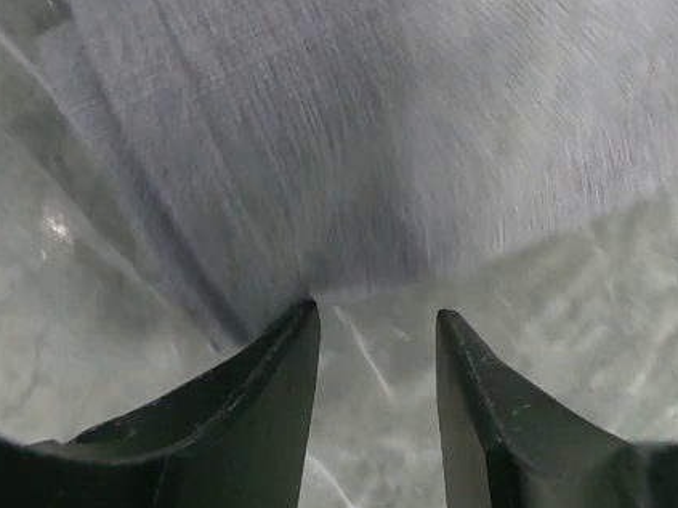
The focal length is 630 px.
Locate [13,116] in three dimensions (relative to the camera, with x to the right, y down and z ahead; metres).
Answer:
(-0.055, -0.024, 0.111)

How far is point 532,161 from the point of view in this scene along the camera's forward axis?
0.460 feet

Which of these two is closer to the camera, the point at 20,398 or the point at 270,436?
the point at 270,436

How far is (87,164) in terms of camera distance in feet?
0.393

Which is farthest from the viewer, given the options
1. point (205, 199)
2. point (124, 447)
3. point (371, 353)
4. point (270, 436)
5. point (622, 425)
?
point (622, 425)

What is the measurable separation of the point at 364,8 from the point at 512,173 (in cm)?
5.1

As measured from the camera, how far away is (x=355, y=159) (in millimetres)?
129

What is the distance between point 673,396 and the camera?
0.248m

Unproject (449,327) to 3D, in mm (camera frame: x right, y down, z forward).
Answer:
(22, 15, 125)

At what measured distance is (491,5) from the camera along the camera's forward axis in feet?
0.396

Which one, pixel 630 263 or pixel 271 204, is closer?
pixel 271 204

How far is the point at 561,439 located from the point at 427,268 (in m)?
0.081

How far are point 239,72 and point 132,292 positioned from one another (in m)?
0.053

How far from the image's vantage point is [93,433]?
0.078 m

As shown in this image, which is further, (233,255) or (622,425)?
(622,425)

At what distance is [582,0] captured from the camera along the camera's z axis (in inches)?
4.92

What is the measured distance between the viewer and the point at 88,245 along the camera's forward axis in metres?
0.129

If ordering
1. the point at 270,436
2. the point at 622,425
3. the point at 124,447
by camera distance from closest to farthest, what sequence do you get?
the point at 124,447 < the point at 270,436 < the point at 622,425

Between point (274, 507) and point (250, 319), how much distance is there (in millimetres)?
48

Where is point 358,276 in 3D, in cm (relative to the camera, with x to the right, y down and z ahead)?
(0.5, 0.5, 14.8)

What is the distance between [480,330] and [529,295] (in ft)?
0.059

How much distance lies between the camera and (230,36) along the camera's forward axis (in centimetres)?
11.2

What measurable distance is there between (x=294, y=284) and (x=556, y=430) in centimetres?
7.9
